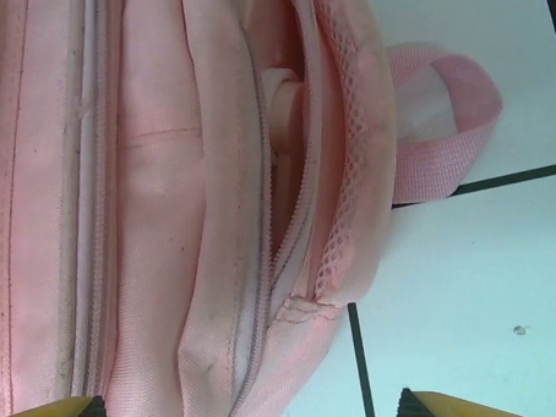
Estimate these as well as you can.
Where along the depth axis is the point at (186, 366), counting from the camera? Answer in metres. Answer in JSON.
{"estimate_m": 0.134}

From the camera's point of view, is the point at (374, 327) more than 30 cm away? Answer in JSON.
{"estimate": false}

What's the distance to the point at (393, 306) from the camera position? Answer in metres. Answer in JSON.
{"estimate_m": 0.207}

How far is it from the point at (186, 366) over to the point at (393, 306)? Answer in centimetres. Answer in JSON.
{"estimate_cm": 10.4}

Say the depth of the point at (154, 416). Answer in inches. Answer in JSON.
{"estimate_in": 5.1}

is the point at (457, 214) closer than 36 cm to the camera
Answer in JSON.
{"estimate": true}

